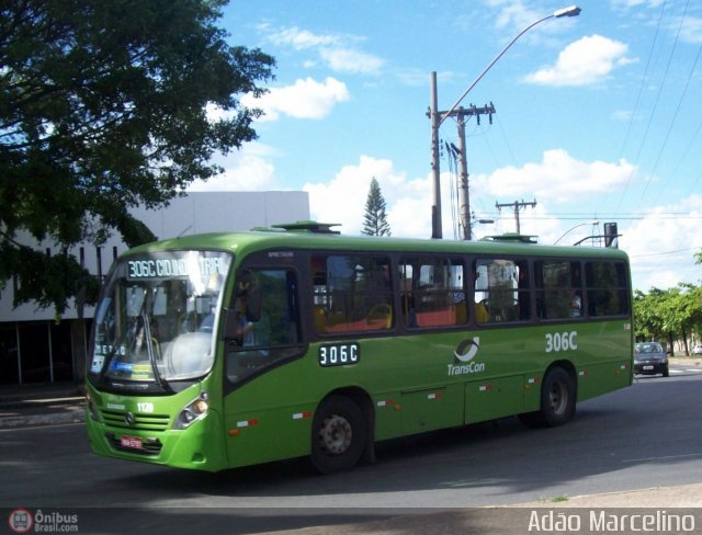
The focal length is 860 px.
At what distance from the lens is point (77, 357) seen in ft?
113

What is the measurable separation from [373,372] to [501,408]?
3.18m

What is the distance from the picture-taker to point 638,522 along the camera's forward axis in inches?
271

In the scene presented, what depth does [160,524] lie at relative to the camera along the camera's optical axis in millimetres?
8180

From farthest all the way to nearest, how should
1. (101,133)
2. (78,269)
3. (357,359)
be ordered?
(78,269)
(101,133)
(357,359)

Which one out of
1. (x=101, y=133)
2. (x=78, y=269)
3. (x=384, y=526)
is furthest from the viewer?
(x=78, y=269)

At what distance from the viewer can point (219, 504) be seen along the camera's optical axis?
913 cm

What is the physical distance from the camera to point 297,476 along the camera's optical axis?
10.8 m

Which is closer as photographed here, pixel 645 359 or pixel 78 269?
pixel 78 269

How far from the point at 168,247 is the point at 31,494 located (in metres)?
3.20

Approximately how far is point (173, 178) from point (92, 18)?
5592mm

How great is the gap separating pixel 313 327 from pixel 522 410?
497 cm

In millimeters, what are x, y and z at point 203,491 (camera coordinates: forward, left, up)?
(9914, 1693, -2574)

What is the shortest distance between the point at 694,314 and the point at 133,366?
59.7 m

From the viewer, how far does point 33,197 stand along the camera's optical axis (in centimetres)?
1858

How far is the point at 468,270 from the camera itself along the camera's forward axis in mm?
13047

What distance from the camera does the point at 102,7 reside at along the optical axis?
16516 mm

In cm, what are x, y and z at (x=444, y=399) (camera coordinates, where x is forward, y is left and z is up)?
(1226, -133, -188)

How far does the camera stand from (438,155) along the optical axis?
2283 centimetres

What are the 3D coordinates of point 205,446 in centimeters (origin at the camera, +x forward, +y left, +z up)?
(915, 154, -190)

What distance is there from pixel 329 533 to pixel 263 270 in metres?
3.68

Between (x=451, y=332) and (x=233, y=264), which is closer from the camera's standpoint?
(x=233, y=264)

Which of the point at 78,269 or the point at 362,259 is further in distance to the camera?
the point at 78,269
